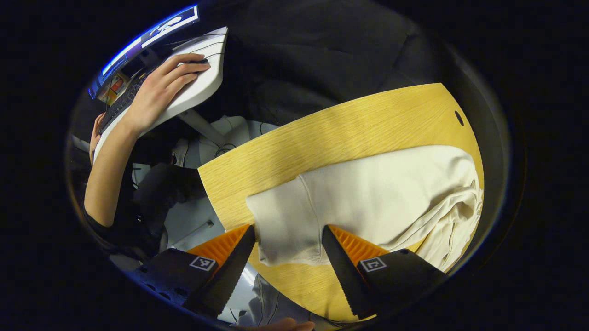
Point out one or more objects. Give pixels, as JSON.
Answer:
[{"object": "keyboard", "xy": [118, 105]}]

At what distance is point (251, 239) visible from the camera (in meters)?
0.124

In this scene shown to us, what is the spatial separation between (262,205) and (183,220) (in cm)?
87.9

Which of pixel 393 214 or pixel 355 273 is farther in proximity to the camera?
pixel 393 214

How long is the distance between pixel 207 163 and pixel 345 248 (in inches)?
6.23

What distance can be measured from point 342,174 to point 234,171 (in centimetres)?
10.8

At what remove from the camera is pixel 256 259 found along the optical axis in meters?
0.130

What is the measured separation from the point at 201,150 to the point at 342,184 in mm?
821

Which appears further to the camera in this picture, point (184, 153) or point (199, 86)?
point (184, 153)

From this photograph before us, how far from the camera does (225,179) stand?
5.42 inches

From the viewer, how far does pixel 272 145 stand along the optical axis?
0.145 m

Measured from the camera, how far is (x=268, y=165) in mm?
142

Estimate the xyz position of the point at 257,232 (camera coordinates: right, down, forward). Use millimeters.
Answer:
(-36, 72, 132)

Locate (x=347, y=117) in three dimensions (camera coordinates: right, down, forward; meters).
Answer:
(0.062, -0.068, 0.154)

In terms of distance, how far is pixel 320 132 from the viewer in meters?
0.150

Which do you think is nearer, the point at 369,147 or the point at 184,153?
the point at 369,147

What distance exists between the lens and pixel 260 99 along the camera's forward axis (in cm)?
71.6

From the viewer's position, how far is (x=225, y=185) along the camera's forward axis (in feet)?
0.448
